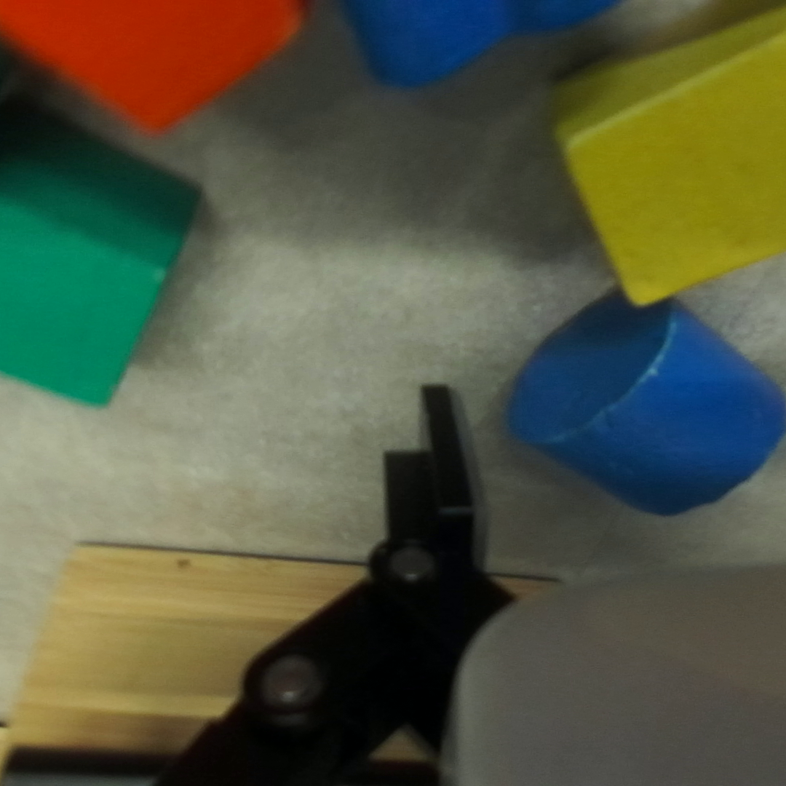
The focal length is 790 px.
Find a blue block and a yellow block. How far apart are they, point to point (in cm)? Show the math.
Blue block: pixel (645, 405), depth ≈ 14.9 cm
Yellow block: pixel (723, 135), depth ≈ 10.5 cm
Difference in the image plane ≈ 3.7 cm
Depth difference = 14.9 - 10.5 = 4.4 cm
Straight-line distance = sqrt(difference in the image plane^2 + depth difference^2) = sqrt(3.7^2 + 4.4^2) = 5.7 cm
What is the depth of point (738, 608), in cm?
7.8
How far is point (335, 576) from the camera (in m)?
0.239
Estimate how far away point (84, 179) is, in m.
0.132
